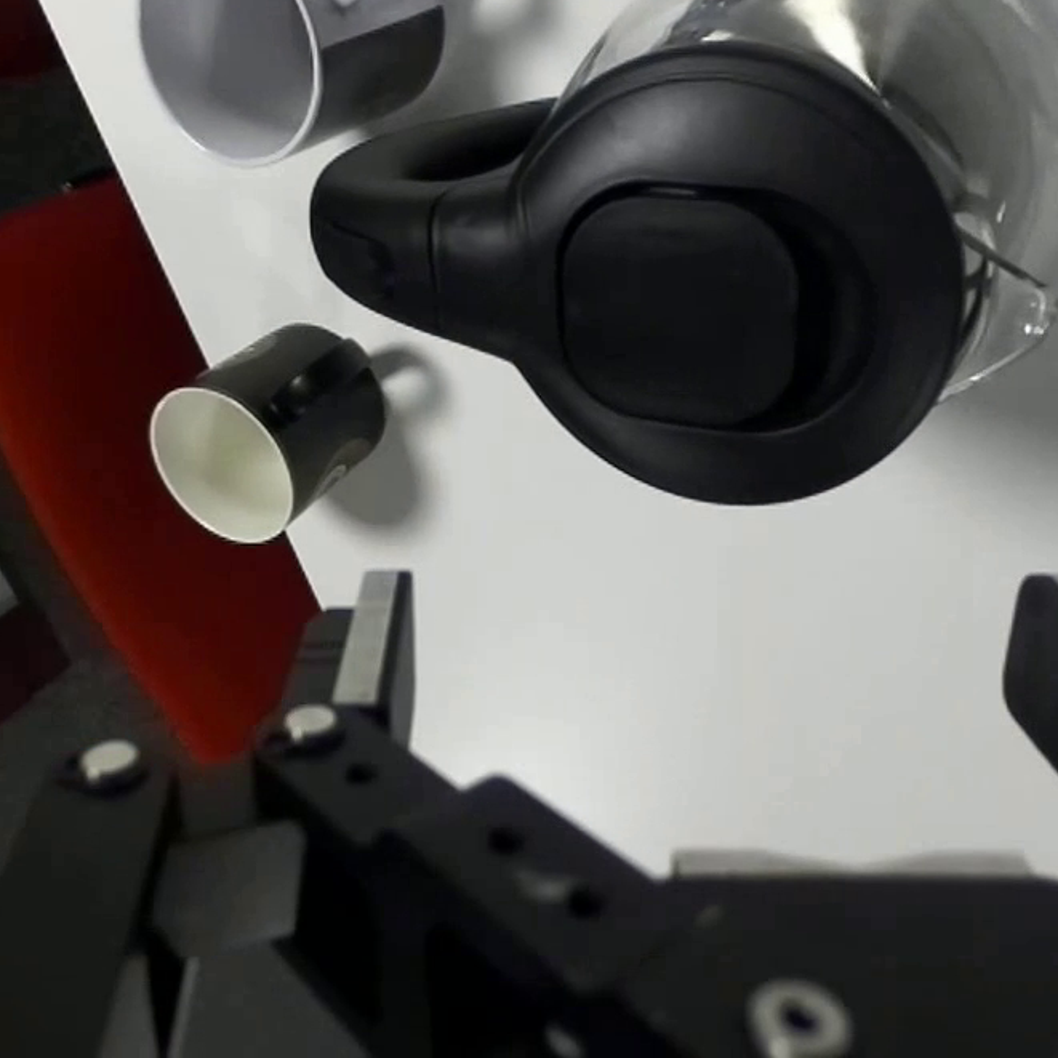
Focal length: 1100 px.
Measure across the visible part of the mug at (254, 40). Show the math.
Real size ~ 12.4 cm
Opposite edges: (144, 52), (443, 22)
Size in pixels = sqrt((443 - 144)**2 + (52 - 22)**2) = 301 px
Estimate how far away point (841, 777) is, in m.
0.577
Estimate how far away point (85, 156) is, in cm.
160.1
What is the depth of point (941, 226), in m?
0.223
